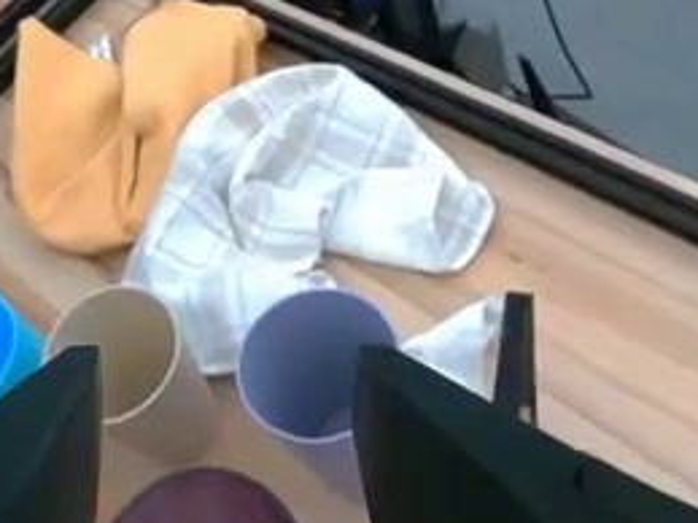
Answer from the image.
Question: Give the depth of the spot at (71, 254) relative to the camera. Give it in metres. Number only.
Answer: 0.700

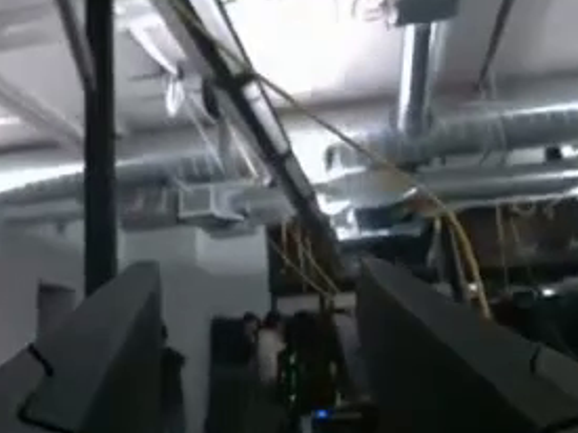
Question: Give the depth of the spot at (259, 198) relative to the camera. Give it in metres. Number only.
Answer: 5.251

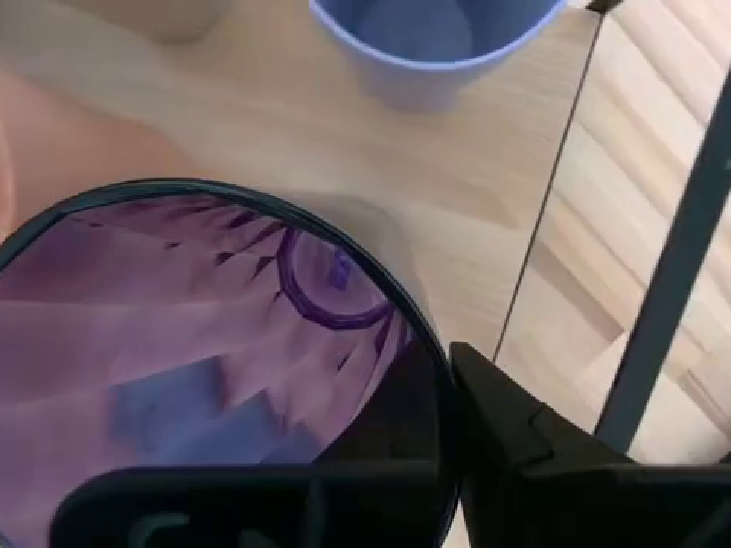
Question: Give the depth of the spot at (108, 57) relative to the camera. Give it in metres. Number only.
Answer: 0.255

